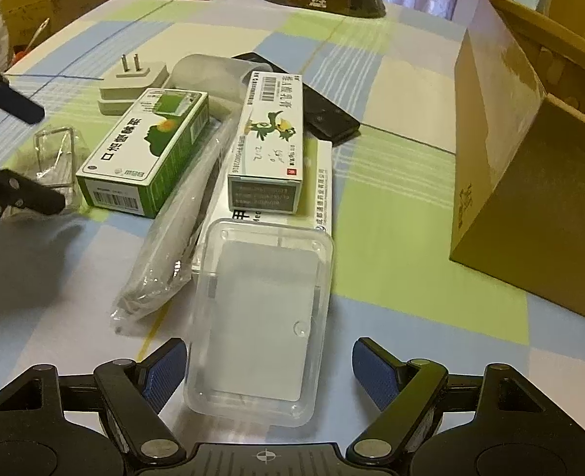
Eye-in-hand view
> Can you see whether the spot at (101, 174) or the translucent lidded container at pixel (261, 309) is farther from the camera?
the spot at (101, 174)
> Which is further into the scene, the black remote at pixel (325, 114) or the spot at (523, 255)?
the black remote at pixel (325, 114)
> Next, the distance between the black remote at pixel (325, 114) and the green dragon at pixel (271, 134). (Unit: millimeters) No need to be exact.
105 mm
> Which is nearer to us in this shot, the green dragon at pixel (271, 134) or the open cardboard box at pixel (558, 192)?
the open cardboard box
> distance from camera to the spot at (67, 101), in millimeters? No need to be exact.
307 mm
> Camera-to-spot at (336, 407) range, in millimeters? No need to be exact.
165 mm
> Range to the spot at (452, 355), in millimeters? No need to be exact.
187 mm
